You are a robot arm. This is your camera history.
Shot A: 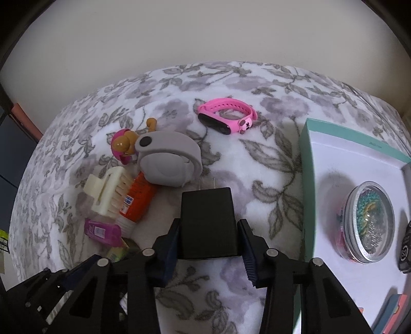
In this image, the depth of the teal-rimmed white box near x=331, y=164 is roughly 12.8 centimetres.
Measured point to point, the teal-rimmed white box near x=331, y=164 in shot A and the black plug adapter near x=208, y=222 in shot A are 13.9 centimetres apart.
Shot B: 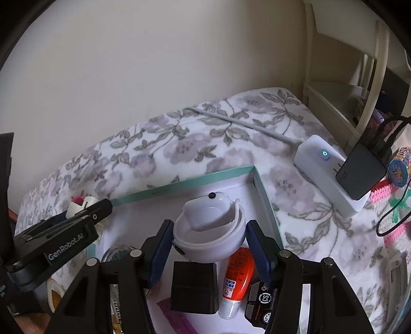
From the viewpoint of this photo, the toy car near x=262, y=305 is 9.4 centimetres away.
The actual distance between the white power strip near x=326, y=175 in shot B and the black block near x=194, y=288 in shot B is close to 18.4 centimetres.
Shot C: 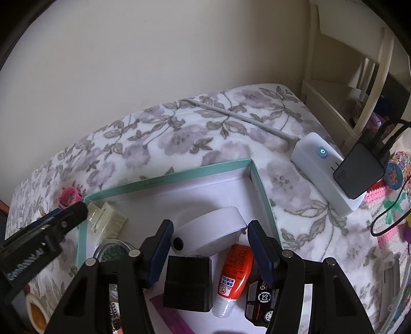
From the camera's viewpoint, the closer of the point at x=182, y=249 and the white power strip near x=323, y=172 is the point at x=182, y=249.
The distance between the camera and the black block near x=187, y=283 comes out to 11.3 centimetres.
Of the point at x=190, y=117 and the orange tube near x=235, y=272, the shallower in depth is the orange tube near x=235, y=272.
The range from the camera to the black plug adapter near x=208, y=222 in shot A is 10.2 centimetres.
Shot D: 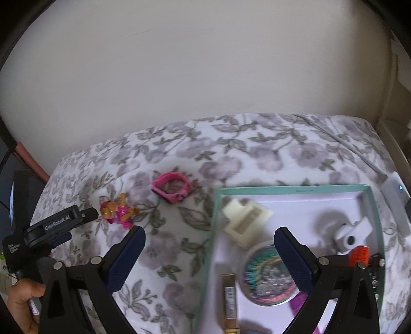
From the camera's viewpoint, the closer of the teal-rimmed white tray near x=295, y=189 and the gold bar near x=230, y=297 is the gold bar.
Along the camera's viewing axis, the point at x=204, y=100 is 33.3 centimetres out.
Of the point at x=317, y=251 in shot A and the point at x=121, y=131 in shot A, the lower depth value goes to the point at x=317, y=251 in shot A.
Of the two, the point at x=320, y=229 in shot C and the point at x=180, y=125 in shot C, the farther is the point at x=180, y=125 in shot C.
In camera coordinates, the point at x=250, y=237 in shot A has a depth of 9.0 centimetres.
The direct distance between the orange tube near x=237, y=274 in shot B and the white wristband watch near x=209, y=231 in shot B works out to 4.9 centimetres.
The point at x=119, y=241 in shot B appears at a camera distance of 18.0 centimetres.
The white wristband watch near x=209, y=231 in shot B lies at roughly 12.3 centimetres from the camera.
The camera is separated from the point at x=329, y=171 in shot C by 14.7 centimetres.
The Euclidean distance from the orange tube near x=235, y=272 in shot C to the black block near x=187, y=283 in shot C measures 4.2 centimetres.
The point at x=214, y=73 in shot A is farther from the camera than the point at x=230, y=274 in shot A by 12.9 centimetres.
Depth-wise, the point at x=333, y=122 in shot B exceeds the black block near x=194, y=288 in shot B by 13.0 centimetres.
